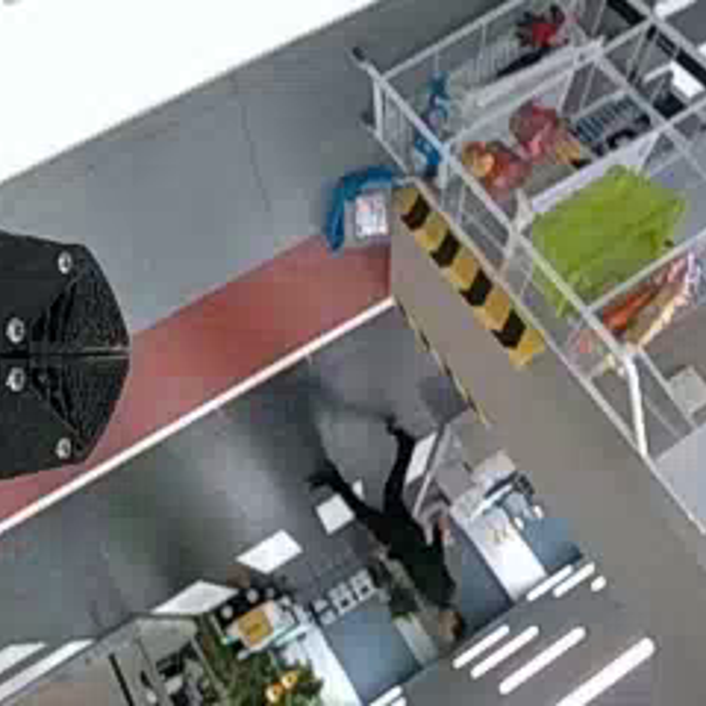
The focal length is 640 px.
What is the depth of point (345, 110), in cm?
186.9
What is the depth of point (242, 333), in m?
2.656
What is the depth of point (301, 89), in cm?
170.8
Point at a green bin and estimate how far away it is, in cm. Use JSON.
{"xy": [607, 236], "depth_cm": 149.6}
